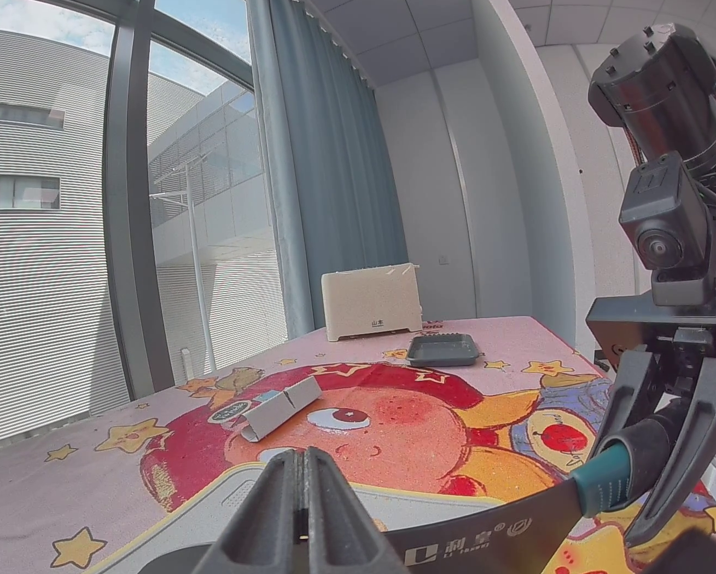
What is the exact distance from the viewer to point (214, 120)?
3.251 feet

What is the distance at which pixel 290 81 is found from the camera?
1114 millimetres

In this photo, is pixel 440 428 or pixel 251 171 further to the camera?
pixel 251 171

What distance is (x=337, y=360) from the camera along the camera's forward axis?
488 millimetres

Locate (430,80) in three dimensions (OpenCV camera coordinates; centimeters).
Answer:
(80.3, -204.7, 256.6)

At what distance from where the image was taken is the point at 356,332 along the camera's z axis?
0.649 metres

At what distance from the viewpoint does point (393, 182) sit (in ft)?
8.928

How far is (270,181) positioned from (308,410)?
96.0cm

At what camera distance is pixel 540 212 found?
193.9 cm

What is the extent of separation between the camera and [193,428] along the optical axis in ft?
0.794

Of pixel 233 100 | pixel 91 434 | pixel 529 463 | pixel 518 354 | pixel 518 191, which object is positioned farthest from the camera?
pixel 518 191

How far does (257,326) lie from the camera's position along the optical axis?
112.5 cm

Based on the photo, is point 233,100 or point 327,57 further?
point 327,57

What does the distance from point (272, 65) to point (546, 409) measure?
1445 millimetres

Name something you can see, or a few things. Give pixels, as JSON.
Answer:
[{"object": "dark shallow square tray", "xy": [443, 348]}]

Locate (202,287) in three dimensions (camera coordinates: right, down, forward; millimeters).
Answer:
(-524, -5, 881)

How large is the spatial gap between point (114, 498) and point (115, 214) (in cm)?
73.2

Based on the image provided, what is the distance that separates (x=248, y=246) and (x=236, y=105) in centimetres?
67.8
